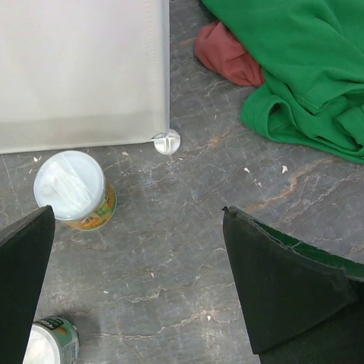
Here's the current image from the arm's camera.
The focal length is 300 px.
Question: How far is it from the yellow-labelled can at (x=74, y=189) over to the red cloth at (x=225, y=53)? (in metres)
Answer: 0.266

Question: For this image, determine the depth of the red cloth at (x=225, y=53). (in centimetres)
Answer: 38.8

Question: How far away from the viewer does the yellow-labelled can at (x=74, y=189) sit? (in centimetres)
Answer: 30.1

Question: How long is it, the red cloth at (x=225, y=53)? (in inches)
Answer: 4.4

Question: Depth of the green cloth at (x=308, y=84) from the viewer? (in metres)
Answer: 0.338

